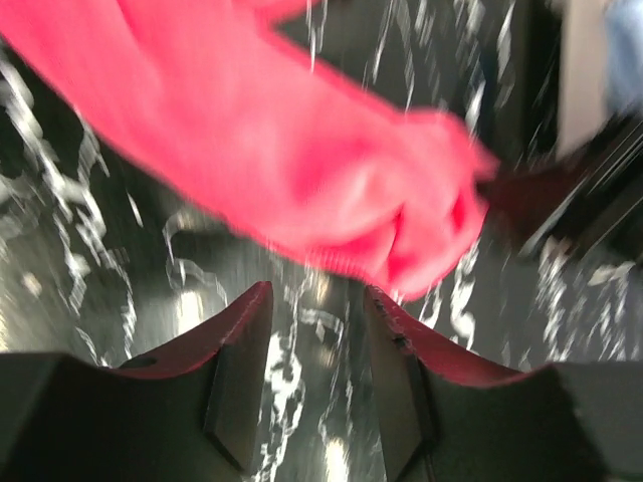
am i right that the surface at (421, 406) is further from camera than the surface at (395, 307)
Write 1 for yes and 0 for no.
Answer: 0
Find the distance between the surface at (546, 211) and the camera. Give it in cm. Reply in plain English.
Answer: Looking through the camera, the surface at (546, 211) is about 24.4 centimeters away.
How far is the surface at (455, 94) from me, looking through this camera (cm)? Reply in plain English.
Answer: The distance between the lens and the surface at (455, 94) is 30.3 centimeters.
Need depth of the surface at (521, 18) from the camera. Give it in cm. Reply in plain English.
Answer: The z-distance from the camera to the surface at (521, 18) is 32.8 centimeters.
